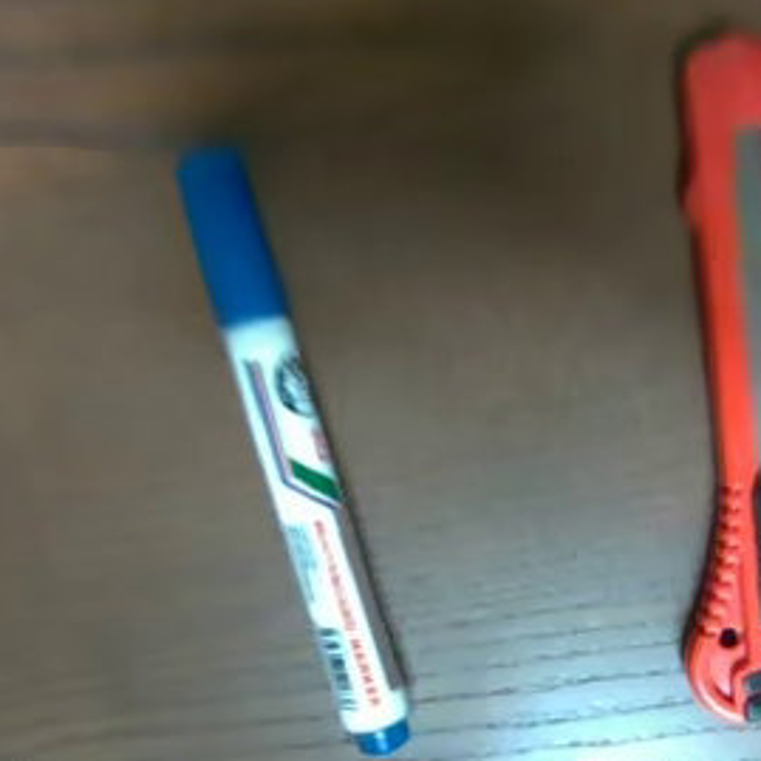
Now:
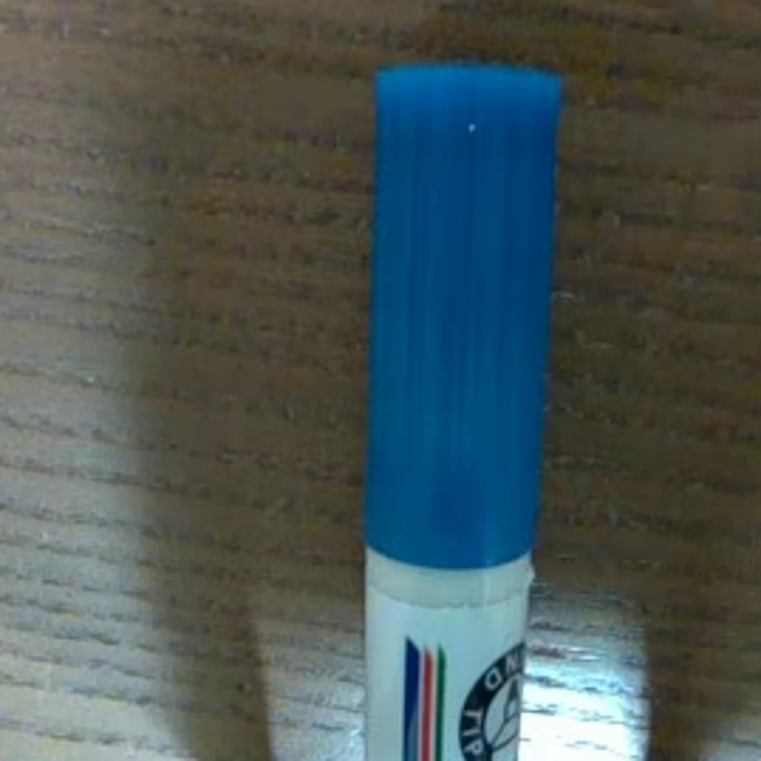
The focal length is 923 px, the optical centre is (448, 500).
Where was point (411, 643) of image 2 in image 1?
[245, 360]
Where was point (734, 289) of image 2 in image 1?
[338, 203]
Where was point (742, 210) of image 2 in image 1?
[329, 173]
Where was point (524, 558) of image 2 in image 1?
[281, 314]
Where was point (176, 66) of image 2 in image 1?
[111, 193]
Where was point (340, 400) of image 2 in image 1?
[206, 297]
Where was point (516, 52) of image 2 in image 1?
[228, 147]
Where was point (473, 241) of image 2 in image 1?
[220, 206]
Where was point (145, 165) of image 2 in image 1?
[109, 232]
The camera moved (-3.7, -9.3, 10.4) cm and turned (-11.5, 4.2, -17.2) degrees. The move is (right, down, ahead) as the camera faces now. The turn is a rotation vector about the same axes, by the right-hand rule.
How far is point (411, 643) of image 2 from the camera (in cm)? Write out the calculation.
In image 1: (245, 360)
Lens distortion: small
With the camera's turn undone = (245, 360) rotated by (11.5, -4.2, 17.2) degrees = (243, 90)
Parallax in y = 90 - 643 = -553 px
Pixels from centre = 90 - 500 = -410 px
Depth = (focal length × move down - pixels from centre × move ahead) / parallax = (923 × (-9.3) - (-410) × 10.4) / (-553) = (-8583.9 - (-4264)) / (-553) = -4319.9 / (-553) = 7.8 cm
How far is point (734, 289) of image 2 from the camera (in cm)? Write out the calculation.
In image 1: (338, 203)
Lens distortion: small
With the camera's turn undone = (338, 203) rotated by (11.5, -4.2, 17.2) degrees = (388, -53)
Parallax in x = 388 - 734 = -346 px
Pixels from centre = 388 - 448 = -60 px
Depth = (focal length × move right - pixels from centre × move ahead) / parallax = (923 × (-3.7) - (-60) × 10.4) / (-346) = (-3415.1 - (-624)) / (-346) = -2791.1 / (-346) = 8.1 cm
